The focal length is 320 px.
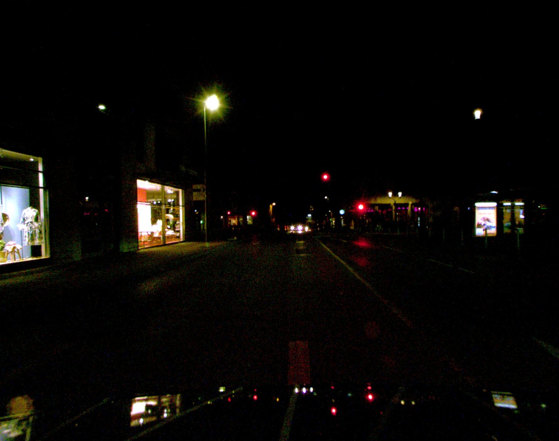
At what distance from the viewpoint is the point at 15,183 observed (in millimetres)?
11749

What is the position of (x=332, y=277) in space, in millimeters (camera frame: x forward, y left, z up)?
(9020, -1563, -1637)

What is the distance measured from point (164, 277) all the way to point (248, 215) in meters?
44.6

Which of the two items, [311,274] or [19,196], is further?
[19,196]

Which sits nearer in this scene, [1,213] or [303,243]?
[1,213]

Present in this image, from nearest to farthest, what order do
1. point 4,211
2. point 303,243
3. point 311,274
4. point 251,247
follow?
point 311,274 → point 4,211 → point 251,247 → point 303,243

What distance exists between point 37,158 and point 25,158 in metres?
1.05

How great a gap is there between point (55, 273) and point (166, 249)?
775 cm

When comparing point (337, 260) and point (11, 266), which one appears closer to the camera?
point (11, 266)

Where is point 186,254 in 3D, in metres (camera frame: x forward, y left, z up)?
(15.10, 4.28, -1.61)

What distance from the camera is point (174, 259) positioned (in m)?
13.1

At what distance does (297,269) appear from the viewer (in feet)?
34.3

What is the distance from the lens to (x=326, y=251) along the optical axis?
1621cm

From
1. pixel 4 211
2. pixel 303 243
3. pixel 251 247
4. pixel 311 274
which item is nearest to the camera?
pixel 311 274

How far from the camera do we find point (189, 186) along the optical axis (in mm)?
20668

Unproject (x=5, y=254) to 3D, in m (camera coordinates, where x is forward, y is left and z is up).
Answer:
(10.05, 8.20, -1.04)

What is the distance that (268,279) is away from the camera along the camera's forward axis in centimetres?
893

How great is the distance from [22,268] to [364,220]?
35.8 m

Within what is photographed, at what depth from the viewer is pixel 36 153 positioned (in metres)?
10.1

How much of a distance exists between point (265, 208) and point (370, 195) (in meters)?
25.4

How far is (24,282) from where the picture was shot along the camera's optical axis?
8563mm

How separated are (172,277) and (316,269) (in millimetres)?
4461

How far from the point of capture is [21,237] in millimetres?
10677
